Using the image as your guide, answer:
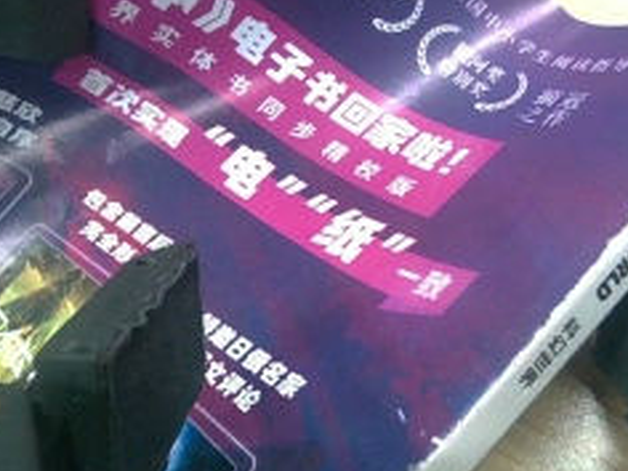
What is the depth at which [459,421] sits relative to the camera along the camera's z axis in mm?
69

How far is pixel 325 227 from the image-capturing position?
111 millimetres

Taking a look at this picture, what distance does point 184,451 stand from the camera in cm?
9.4

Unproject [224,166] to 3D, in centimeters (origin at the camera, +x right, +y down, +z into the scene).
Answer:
(-1.9, -1.5, 12.9)

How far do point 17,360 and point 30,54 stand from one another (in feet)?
0.209

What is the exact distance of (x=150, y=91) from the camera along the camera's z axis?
0.472 feet

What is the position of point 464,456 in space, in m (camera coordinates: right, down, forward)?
(0.018, 0.027, 0.069)

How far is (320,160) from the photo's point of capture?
5.06 inches

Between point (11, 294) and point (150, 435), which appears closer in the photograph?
point (150, 435)

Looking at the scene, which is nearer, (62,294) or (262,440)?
(262,440)

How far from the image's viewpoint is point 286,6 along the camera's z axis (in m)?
0.138

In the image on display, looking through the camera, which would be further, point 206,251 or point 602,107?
point 206,251

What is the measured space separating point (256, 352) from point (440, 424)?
0.039 metres

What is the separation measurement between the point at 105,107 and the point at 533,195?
0.104 meters

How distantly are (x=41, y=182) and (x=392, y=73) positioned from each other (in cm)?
8.8

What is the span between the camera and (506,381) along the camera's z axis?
0.070 m

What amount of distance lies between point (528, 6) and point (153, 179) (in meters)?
0.093

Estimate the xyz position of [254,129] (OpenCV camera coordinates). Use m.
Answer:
(-0.014, -0.025, 0.135)

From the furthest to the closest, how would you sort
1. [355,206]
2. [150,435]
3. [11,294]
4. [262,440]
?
[11,294] > [355,206] > [262,440] > [150,435]

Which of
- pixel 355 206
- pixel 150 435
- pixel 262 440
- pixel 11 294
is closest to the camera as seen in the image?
pixel 150 435

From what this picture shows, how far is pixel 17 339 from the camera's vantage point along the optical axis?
115 mm

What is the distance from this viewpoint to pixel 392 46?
13.7 centimetres

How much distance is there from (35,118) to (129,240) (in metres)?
0.044
